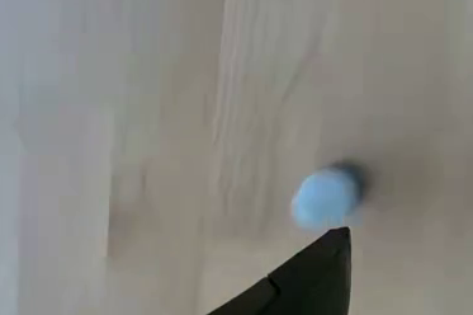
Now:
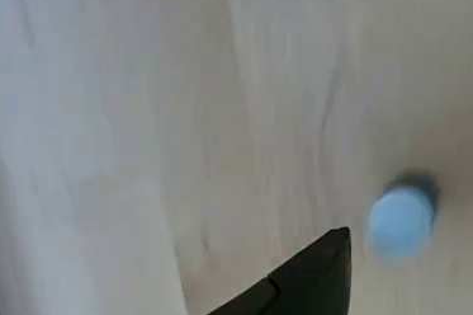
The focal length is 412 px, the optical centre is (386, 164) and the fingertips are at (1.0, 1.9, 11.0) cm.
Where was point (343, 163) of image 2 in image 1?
[292, 137]
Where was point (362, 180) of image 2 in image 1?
[304, 155]
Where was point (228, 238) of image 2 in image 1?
[167, 182]
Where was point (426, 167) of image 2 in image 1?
[362, 155]
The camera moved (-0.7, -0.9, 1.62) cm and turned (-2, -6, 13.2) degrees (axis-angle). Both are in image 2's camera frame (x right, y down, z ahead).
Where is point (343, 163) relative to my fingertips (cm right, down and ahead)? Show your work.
In image 1: (292, 137)
Lens distortion: small
Corrected for the turn = (292, 137) rotated by (2, 6, -13.2) degrees = (331, 140)
Shift in y = 140 - 163 = -23 px
Pixels from centre = 140 - 164 = -24 px
Depth = (focal length * move down - pixels from centre * move ahead) / shift = (412 * (-0.9) - (-24) * 1.62) / (-23) = (-370.8 - (-38.88)) / (-23) = -331.92 / (-23) = 14.4 cm
Right of the camera = (x - centre x) * depth / focal length = (343 - 386) * 14.4 / 412 = -1.5 cm
Down from the camera = (y - centre y) * depth / focal length = (163 - 164) * 14.4 / 412 = 0.0 cm
Offset = (right, down, depth) - fingertips = (-1.5, 0.0, 14.4) - (1.0, 1.9, 11.0) = (-2.5, -1.9, 3.4) cm
Would closing now pinch that exact spot? no
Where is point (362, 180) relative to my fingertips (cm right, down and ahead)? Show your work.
In image 1: (304, 155)
Lens distortion: small
Corrected for the turn = (304, 155) rotated by (2, 6, -13.2) degrees = (346, 155)
Shift in y = 155 - 180 = -25 px
Pixels from centre = 155 - 164 = -9 px
Depth = (focal length * move down - pixels from centre * move ahead) / shift = (412 * (-0.9) - (-9) * 1.62) / (-25) = (-370.8 - (-14.58)) / (-25) = -356.22 / (-25) = 14.2 cm
Right of the camera = (x - centre x) * depth / focal length = (362 - 386) * 14.2 / 412 = -0.8 cm
Down from the camera = (y - centre y) * depth / focal length = (180 - 164) * 14.2 / 412 = 0.6 cm
Offset = (right, down, depth) - fingertips = (-0.8, 0.6, 14.2) - (1.0, 1.9, 11.0) = (-1.8, -1.3, 3.2) cm
Would closing now pinch that exact spot? no
